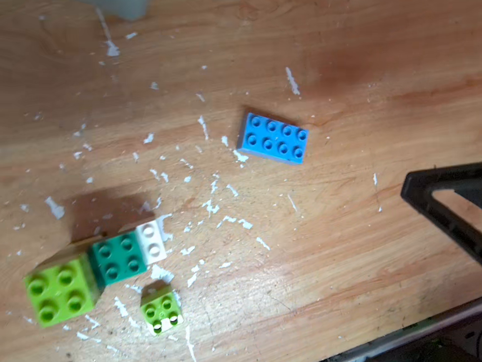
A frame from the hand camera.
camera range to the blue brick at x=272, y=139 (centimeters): 26.8
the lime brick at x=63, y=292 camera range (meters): 0.169
